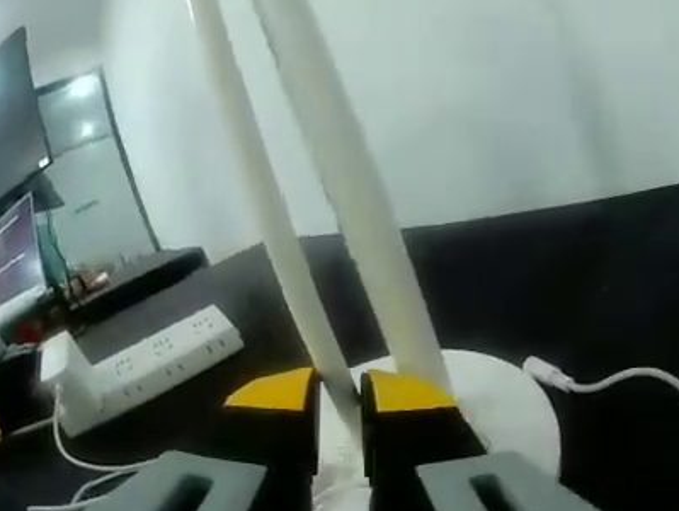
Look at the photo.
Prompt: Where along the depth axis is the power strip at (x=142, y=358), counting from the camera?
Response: About 28.7 cm

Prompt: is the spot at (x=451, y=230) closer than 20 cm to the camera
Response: No

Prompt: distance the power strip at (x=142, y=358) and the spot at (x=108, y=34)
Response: About 243.3 cm

